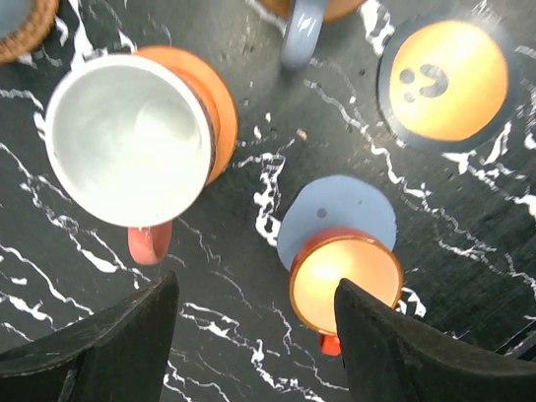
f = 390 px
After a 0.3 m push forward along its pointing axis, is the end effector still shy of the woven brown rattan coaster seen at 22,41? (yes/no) no
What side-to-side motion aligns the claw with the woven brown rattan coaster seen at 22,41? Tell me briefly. Just about 0.137 m left.
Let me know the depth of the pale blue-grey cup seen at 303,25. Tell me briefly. Somewhere near 0.158 m.
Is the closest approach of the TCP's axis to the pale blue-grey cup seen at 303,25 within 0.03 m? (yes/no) no
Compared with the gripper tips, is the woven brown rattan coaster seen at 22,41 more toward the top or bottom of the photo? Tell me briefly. The woven brown rattan coaster seen at 22,41 is nearer the top of the photo than the gripper tips.
